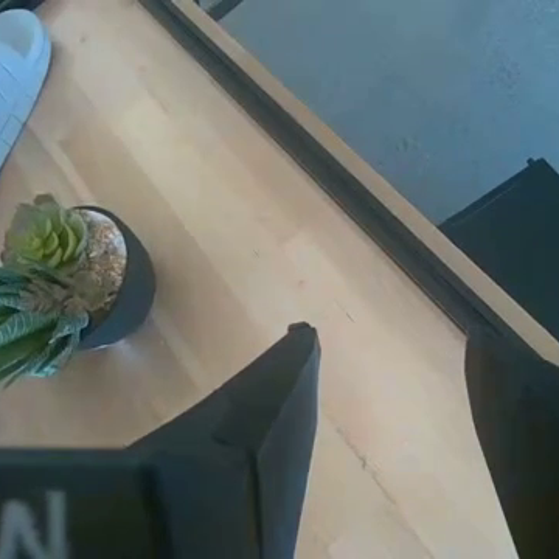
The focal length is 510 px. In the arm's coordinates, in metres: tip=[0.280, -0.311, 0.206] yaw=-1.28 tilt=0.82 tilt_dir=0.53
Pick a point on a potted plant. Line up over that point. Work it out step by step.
Potted plant: pixel (64, 300)
Going straight down, the gripper lands at: (448, 454)
Error right in the image ≈ -0.213 m
Error up in the image ≈ 0.081 m
Image right, in the arm's axes = (cos(yaw), sin(yaw)) = (cos(-1.28), sin(-1.28)) = (0.287, -0.958)
Image up, in the arm's axes = (-sin(yaw), cos(yaw)) = (0.958, 0.287)
Move = error right × image right + error up × image up = -0.213 × (0.287, -0.958) + 0.081 × (0.958, 0.287) = (0.016, 0.227) m
Goal = tip + move = (0.280, -0.311) + (0.016, 0.227) = (0.296, -0.084) m
Length of the move = √(0.016² + 0.227²) = 0.228 m
Lined up to begin with (within 0.02 m)? 0.228 ≥ 0.02, so no
